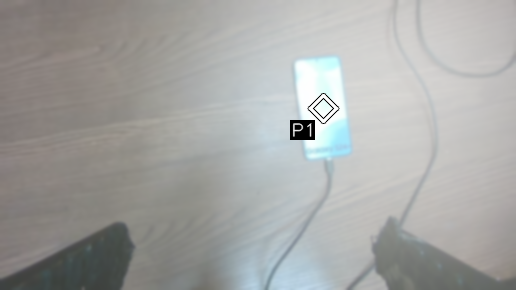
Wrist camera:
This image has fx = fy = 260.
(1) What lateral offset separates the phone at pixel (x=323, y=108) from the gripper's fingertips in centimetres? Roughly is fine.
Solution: right: 10 cm
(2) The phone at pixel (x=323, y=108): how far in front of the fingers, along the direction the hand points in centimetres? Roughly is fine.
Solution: 32 cm
